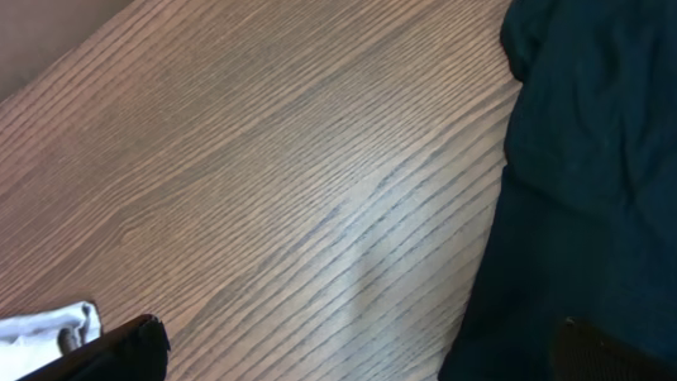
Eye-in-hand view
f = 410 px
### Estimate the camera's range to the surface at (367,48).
317 millimetres.

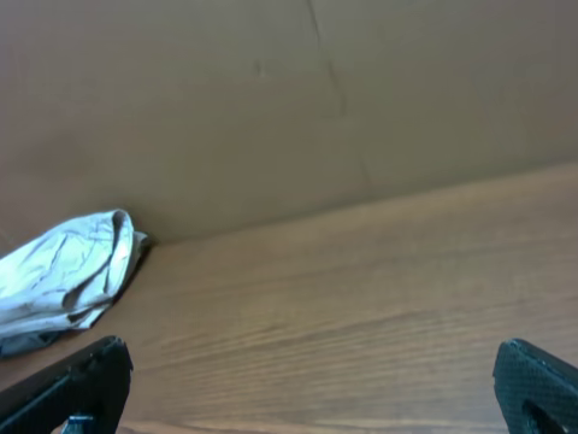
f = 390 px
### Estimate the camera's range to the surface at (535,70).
490 millimetres.

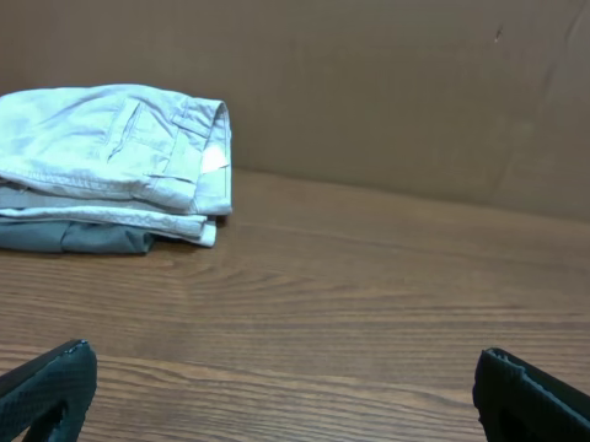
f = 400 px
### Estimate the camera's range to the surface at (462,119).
597 millimetres.

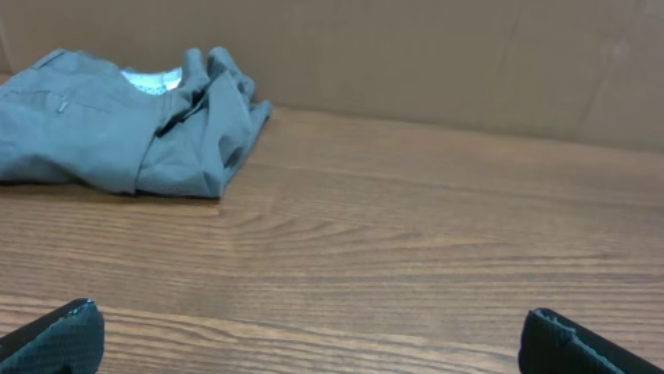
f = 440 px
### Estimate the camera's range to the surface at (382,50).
579 millimetres.

